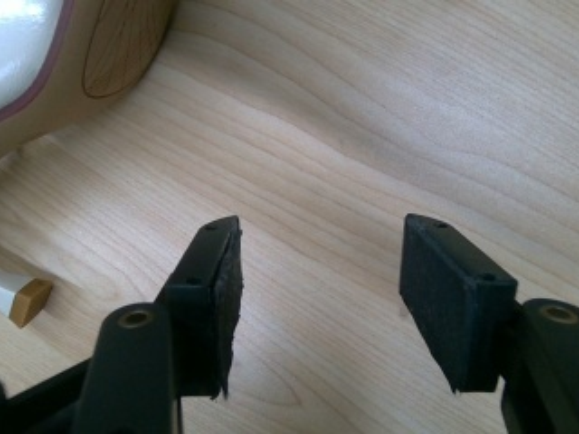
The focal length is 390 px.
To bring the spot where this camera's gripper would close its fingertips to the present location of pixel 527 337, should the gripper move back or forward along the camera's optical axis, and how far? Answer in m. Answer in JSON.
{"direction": "back", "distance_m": 0.047}

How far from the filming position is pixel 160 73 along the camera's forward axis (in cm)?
17.1

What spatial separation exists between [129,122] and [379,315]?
0.443 ft

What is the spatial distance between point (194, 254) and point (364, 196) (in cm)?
9.6

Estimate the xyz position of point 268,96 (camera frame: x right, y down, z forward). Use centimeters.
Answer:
(-0.9, -5.1, 16.8)

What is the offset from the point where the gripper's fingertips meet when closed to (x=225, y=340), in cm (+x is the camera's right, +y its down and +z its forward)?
(-2.2, 1.8, -3.3)

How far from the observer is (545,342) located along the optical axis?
0.06 meters

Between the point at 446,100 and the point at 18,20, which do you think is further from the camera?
the point at 446,100

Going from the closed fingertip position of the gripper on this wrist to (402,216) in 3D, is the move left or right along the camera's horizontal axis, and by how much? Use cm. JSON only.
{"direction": "right", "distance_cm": 3.8}

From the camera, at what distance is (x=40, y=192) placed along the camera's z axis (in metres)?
0.17

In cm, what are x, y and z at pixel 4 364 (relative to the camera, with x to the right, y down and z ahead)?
(-12.6, 6.5, 17.2)

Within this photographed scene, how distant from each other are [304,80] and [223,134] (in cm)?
4.2

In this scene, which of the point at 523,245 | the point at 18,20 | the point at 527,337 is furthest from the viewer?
the point at 523,245

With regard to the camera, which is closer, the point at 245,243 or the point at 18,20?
the point at 18,20

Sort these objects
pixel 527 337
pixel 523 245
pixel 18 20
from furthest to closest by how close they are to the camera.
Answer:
pixel 523 245 → pixel 18 20 → pixel 527 337

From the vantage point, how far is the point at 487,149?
0.529 feet

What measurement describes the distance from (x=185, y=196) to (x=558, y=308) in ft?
0.45

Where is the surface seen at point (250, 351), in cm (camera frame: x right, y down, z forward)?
(-1.6, 5.7, 16.5)

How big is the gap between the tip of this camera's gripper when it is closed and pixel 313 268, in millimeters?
54

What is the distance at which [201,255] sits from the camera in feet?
0.27

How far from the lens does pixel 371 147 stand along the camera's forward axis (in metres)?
0.16

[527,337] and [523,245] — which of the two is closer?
[527,337]

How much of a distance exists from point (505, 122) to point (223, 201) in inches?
4.79

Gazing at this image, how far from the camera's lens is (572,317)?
0.07m

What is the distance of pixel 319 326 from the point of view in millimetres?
163

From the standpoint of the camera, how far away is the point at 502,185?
16.0cm
